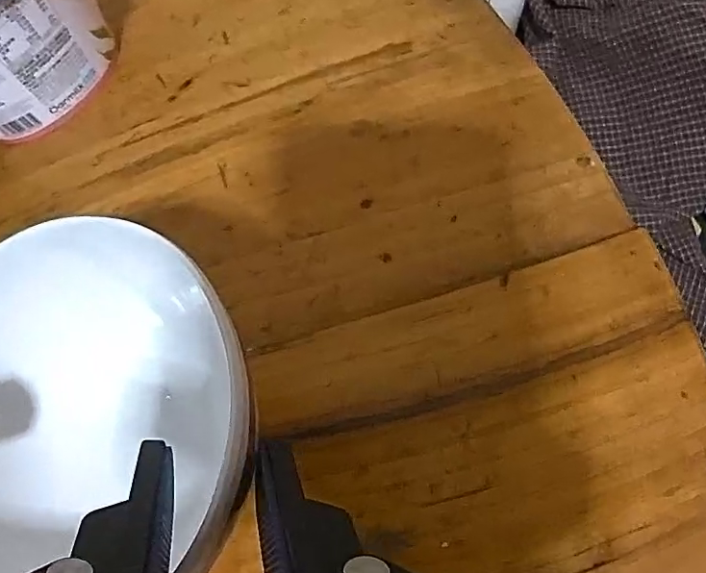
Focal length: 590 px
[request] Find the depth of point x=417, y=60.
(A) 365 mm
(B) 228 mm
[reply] (B) 228 mm
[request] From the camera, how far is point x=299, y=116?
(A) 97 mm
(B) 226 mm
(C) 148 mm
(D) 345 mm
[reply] (B) 226 mm
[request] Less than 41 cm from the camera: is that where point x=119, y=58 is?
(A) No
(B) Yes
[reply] (B) Yes
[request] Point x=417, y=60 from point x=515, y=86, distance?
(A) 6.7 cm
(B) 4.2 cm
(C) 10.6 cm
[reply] (B) 4.2 cm
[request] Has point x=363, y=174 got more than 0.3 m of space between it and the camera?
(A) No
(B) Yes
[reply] (A) No
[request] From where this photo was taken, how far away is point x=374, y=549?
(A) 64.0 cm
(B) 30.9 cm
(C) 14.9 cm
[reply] (C) 14.9 cm
